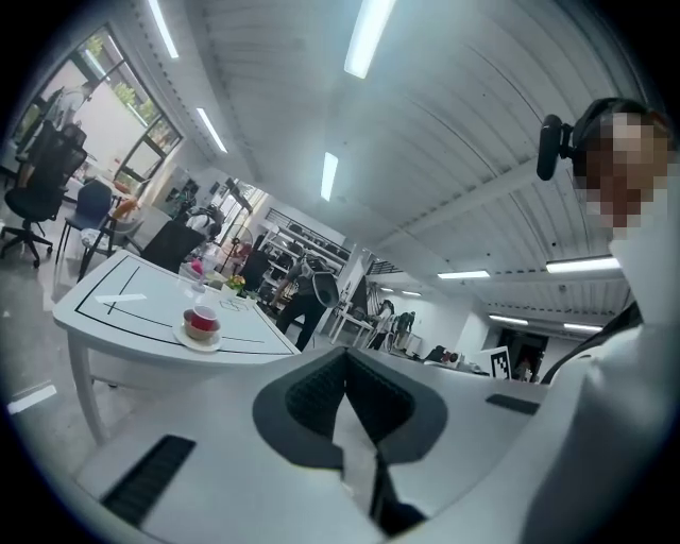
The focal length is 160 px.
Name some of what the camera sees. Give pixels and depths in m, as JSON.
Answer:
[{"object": "cup", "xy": [200, 318], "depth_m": 0.333}]

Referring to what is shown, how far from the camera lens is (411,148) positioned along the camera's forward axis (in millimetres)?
1499

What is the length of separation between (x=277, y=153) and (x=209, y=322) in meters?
3.361

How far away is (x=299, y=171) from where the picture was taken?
2860 mm

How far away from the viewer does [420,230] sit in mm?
2557

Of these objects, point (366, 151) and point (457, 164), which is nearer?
point (457, 164)

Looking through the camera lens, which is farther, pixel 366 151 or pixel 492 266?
pixel 492 266

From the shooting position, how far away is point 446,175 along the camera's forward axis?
5.190 ft

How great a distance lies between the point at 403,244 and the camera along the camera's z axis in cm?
350.2

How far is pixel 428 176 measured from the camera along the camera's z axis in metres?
1.742

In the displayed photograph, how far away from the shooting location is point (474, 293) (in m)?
3.826

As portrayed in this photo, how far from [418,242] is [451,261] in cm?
92.8

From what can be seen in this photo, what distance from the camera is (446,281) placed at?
13.317 ft

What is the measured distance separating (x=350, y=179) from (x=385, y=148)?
91.2cm

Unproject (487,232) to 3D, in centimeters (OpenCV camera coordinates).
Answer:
(218.6, -58.9, 190.4)

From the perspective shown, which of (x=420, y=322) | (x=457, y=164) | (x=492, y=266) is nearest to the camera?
(x=457, y=164)

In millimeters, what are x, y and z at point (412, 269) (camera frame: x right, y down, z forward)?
(1976, -50, 4279)

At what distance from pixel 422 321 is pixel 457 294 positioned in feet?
4.655
